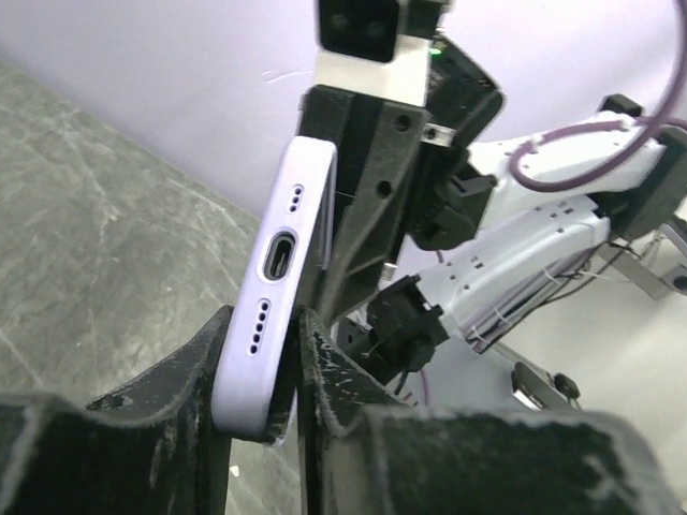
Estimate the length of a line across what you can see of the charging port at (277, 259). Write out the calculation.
Actual size ≈ 1.2 cm
Edges: (272, 279), (286, 233)
Size in pixels = sqrt((286 - 272)^2 + (279 - 233)^2) = 48 px
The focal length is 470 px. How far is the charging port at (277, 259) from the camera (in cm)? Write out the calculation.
Distance = focal length * actual size / size in pixels = 470 * 1.2 / 48 = 11.8 cm
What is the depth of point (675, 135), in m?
0.40
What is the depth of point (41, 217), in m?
0.51
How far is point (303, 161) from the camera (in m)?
0.12
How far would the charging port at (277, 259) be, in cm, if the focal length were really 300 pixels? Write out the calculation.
Distance = focal length * actual size / size in pixels = 300 * 1.2 / 48 = 7.5 cm
